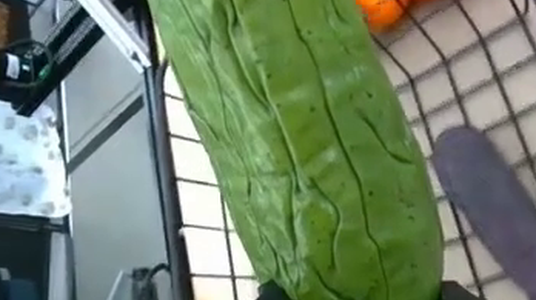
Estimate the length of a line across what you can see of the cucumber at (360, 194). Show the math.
Actual size ≈ 4.1 cm
Endpoints: (242, 241), (425, 169)
Apparent size = sqrt((425 - 242)^2 + (241 - 169)^2) = 197 px
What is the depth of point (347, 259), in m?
0.09
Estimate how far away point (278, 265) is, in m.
0.10
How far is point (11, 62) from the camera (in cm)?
69.3
